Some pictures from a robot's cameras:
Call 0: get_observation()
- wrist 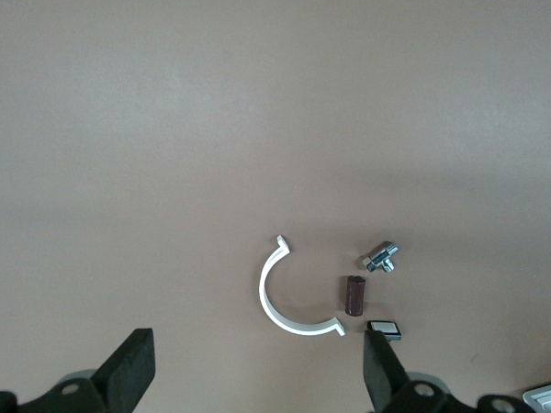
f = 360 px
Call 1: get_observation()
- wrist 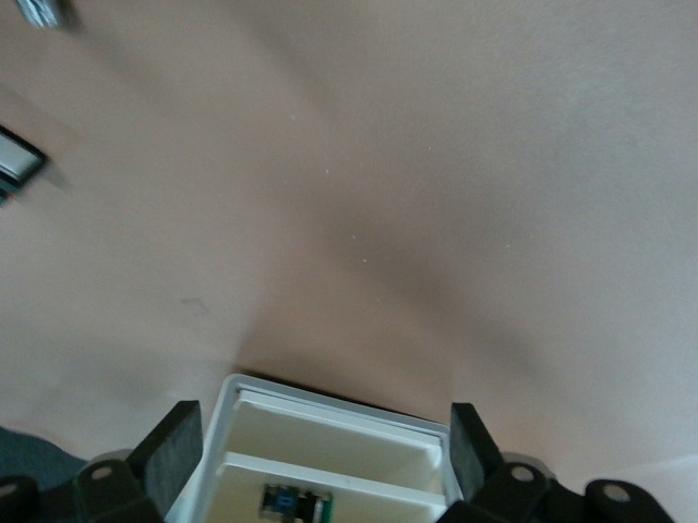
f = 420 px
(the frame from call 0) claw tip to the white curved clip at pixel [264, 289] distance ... 44.5 centimetres
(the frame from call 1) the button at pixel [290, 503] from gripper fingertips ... 33.8 centimetres
